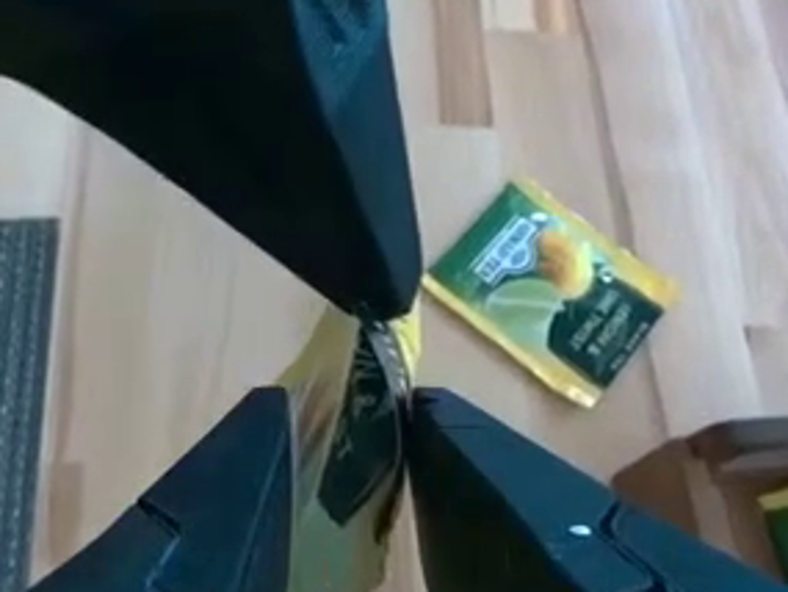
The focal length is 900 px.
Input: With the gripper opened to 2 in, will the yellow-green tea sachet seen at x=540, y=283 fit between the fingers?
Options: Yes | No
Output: No
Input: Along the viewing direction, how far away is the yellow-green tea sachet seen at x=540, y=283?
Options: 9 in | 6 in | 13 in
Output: 13 in
